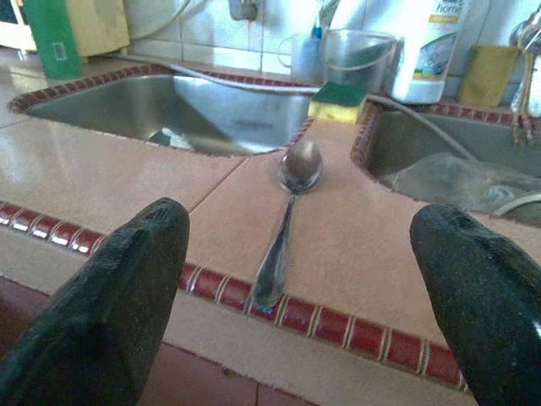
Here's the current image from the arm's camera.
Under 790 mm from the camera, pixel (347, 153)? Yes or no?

Yes.

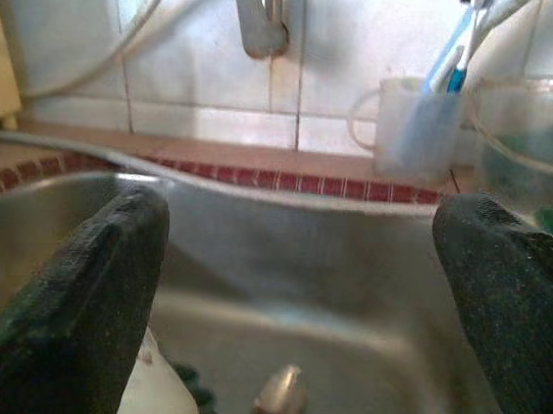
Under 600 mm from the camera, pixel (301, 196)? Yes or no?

Yes.

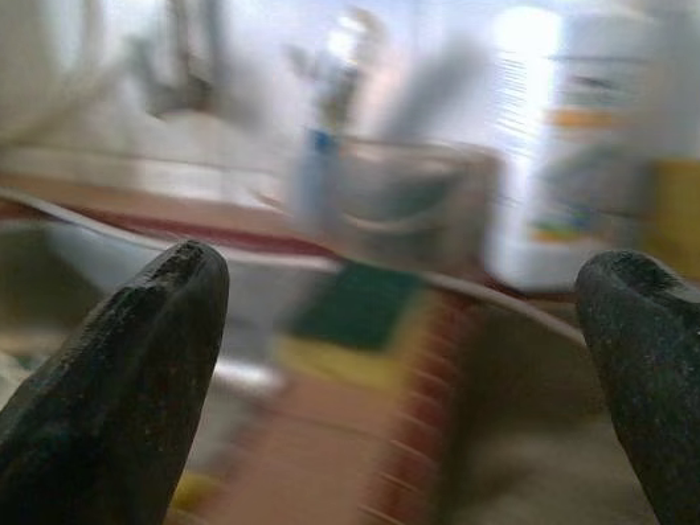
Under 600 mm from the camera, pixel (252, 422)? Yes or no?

Yes.

